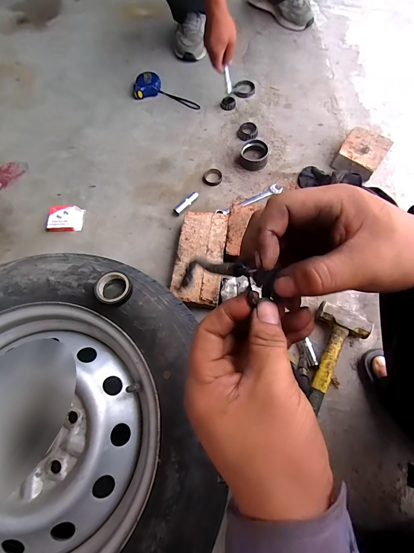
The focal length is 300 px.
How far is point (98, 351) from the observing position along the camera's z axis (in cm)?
51.5

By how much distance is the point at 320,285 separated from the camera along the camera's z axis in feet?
0.59

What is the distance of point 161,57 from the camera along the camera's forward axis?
96.8 cm

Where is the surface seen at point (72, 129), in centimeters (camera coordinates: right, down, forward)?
(-40.9, -44.7, 90.3)

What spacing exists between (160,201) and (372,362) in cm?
62.6

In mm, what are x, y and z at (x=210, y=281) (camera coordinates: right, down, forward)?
(8, 11, 653)

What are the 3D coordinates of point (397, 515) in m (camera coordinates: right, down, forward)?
(0.340, 0.426, 0.529)

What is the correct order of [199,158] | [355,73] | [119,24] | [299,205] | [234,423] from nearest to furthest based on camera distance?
[234,423]
[299,205]
[199,158]
[355,73]
[119,24]

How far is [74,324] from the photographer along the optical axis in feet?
1.76

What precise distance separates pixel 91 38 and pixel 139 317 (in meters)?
1.14

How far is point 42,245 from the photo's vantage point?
77.1 centimetres

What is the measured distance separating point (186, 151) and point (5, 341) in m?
0.64

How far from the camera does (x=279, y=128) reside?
0.87 metres

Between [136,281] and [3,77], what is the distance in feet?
3.36

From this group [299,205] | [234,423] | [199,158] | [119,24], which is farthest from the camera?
[119,24]

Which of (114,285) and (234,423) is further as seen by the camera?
(114,285)

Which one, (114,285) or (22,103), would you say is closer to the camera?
(114,285)

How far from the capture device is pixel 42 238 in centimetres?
77.8

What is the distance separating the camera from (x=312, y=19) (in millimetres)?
1024

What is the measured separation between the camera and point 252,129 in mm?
861

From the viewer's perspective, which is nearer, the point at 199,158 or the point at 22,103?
the point at 199,158

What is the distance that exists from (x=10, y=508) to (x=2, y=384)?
183 mm

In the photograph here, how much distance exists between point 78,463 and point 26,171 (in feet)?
2.55
